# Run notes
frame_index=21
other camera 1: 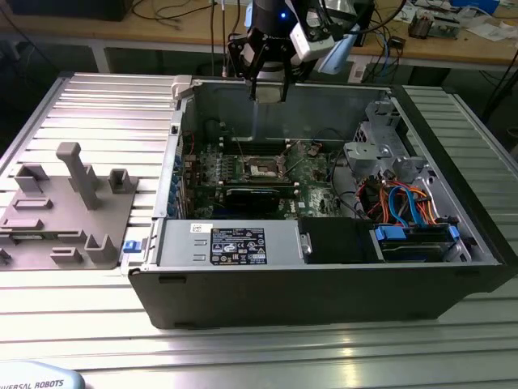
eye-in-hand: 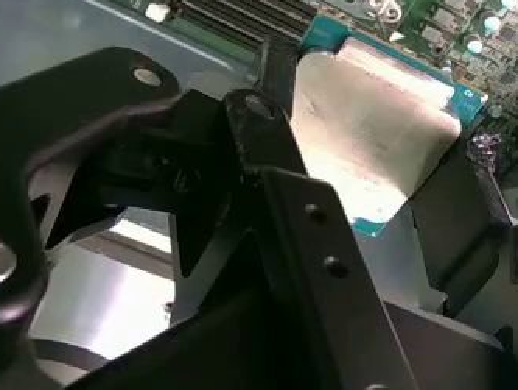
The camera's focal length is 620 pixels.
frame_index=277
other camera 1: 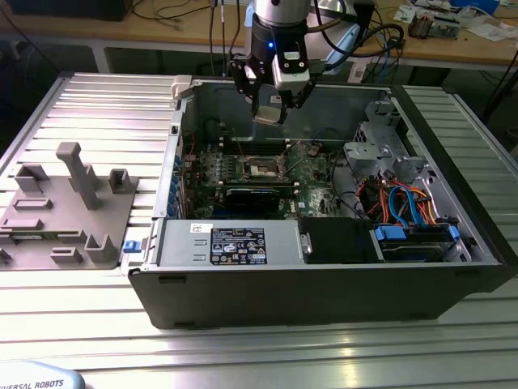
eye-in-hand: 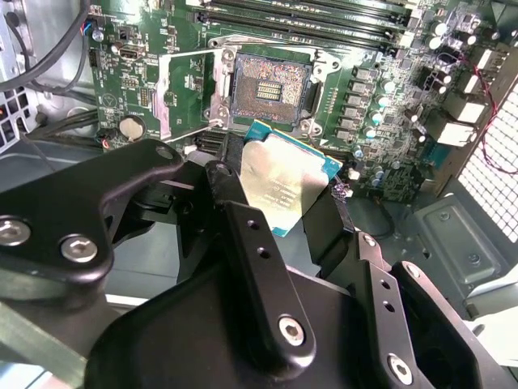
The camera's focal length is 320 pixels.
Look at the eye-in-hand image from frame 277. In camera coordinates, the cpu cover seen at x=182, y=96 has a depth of 266 mm.
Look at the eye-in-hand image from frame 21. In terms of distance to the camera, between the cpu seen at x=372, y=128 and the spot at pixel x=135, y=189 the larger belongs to the cpu seen at x=372, y=128.
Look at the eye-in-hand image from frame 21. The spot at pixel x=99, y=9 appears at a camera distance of 314 mm.
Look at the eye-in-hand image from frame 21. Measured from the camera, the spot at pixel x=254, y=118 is 108 mm away.
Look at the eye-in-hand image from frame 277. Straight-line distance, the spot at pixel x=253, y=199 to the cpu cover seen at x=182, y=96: 157 mm.
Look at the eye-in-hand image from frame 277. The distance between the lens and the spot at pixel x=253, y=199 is 147 mm.
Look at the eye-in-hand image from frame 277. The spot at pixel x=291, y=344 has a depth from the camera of 60 mm.
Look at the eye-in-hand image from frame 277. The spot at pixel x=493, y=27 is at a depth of 226 mm.
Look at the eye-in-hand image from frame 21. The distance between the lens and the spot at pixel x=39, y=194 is 84 mm.
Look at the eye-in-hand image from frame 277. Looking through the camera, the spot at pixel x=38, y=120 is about 292 mm away.
